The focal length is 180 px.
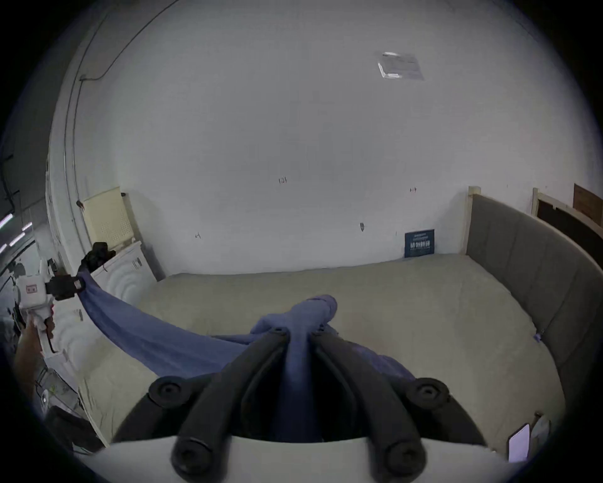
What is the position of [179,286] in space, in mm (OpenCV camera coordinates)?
(-794, 291, 960)

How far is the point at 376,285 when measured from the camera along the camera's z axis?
0.678 meters

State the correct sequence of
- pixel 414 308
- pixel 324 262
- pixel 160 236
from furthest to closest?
pixel 160 236
pixel 324 262
pixel 414 308

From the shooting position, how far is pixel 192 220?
0.977m

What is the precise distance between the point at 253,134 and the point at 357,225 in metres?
0.666

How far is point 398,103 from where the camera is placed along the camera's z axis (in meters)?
0.566

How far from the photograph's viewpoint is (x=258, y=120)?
2.280 feet

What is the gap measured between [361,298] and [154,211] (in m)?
1.440

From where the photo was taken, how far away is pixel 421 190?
0.707m

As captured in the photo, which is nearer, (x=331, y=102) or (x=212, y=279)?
(x=331, y=102)

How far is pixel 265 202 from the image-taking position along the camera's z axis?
85.8cm

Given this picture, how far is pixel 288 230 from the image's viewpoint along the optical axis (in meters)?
0.900

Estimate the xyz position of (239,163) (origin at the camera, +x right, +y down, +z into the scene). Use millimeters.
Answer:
(-307, -389, 793)

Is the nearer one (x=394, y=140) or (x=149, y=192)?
(x=394, y=140)

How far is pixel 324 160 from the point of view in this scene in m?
0.738

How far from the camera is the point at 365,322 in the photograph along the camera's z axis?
52.3 centimetres

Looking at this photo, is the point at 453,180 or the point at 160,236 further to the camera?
the point at 160,236

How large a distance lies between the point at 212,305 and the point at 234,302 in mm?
120

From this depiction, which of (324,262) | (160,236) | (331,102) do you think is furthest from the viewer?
(160,236)

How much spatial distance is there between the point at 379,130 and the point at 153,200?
1.464 metres

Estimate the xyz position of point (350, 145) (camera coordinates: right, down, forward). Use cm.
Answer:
(21.4, -42.4, 69.3)

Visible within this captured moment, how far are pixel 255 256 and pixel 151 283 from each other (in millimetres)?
990

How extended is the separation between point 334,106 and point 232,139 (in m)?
0.506
